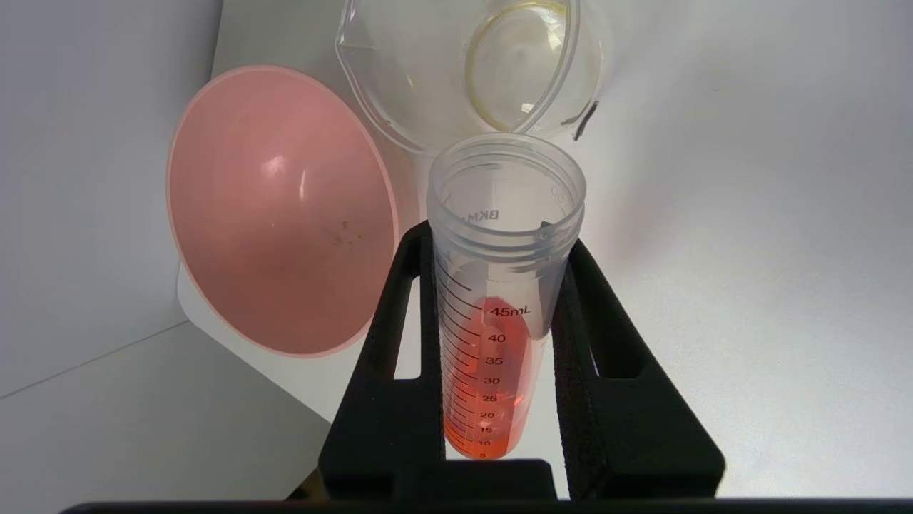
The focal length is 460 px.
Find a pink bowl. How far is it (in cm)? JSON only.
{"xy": [287, 223], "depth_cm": 30.2}
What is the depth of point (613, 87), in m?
0.229
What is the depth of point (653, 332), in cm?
25.1
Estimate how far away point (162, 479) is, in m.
0.470
